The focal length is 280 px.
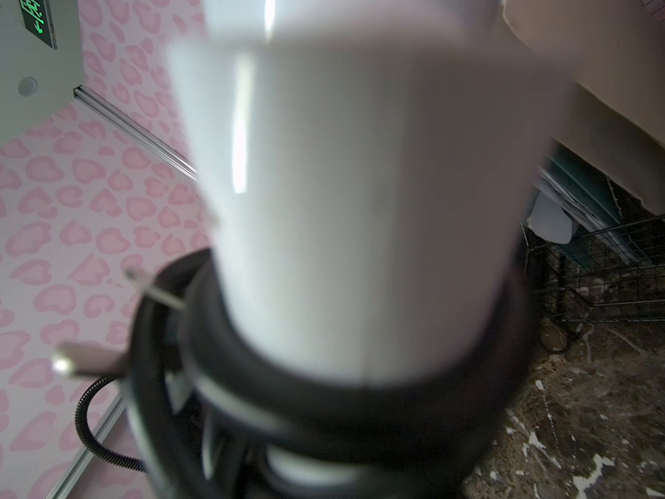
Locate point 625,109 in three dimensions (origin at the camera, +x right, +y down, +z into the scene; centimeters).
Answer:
(21.1, -9.4, 19.4)

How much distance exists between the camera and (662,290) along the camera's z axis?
0.904ft

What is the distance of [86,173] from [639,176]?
1082 millimetres

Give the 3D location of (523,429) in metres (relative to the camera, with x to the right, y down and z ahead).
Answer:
(0.221, 0.194, 0.314)

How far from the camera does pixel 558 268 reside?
14.73 inches

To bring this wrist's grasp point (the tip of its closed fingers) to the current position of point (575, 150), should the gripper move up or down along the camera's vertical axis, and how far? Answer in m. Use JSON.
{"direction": "up", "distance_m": 0.130}

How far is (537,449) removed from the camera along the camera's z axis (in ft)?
0.22

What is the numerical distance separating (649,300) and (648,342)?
4.1cm

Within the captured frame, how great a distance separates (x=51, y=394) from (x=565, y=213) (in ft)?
3.14

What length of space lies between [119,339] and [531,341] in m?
0.87

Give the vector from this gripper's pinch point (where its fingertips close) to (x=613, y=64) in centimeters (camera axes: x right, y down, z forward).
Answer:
(20.7, -18.0, 10.8)

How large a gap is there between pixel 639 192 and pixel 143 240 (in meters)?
0.97

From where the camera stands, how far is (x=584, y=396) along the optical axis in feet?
0.93

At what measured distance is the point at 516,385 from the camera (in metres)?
0.07

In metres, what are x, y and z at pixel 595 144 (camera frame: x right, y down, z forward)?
(0.229, -0.085, 0.235)

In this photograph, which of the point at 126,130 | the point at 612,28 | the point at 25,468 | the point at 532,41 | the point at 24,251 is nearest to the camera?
the point at 532,41

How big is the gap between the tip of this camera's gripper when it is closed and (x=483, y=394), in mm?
49

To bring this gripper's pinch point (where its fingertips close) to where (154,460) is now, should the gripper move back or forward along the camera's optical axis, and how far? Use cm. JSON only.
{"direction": "back", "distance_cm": 2.8}

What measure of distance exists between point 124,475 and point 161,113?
0.94 metres

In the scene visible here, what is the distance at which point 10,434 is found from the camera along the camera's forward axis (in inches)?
22.24

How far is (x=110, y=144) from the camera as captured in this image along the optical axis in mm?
823

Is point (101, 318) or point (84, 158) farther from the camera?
point (84, 158)

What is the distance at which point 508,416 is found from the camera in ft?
1.08

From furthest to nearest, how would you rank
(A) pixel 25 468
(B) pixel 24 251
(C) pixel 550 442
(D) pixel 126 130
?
(D) pixel 126 130, (B) pixel 24 251, (A) pixel 25 468, (C) pixel 550 442

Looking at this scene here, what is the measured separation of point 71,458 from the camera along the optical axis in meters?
0.59

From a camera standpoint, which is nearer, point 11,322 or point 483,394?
point 483,394

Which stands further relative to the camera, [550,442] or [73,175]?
[73,175]
